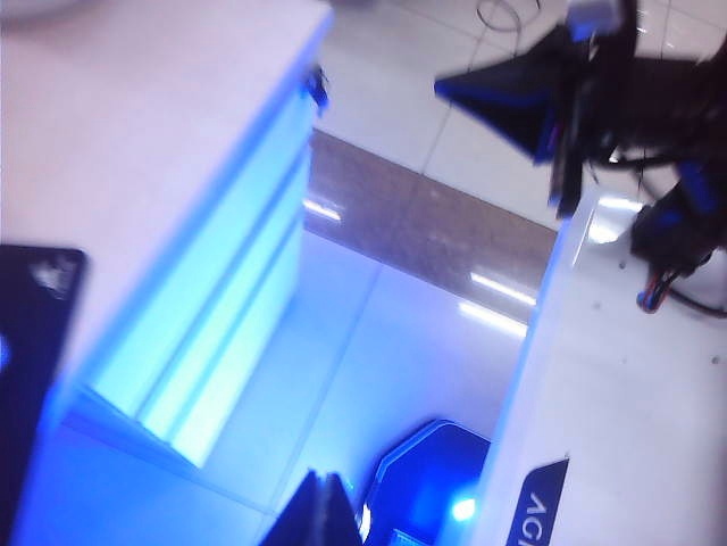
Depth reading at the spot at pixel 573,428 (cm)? 38
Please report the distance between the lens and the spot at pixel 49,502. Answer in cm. 94
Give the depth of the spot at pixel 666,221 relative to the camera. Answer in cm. 41
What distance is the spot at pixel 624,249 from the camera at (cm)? 46
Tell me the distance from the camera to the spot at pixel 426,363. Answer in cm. 118
